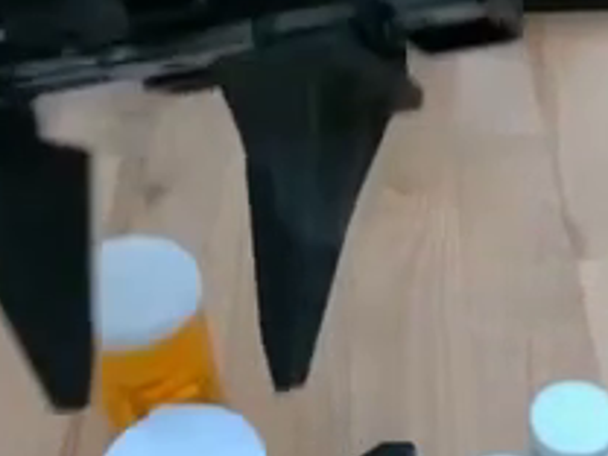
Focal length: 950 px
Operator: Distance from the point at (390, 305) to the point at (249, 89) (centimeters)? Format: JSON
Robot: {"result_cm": 18.4}
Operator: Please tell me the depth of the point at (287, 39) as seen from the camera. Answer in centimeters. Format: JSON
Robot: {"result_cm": 20.6}
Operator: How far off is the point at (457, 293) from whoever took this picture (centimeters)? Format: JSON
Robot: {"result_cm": 37.9}
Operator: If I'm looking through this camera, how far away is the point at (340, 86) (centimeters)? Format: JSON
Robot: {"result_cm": 21.1}
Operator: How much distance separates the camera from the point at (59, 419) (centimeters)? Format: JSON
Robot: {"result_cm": 35.5}
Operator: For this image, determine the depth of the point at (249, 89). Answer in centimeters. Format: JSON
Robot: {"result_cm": 21.1}
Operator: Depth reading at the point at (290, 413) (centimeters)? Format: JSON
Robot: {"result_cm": 34.4}
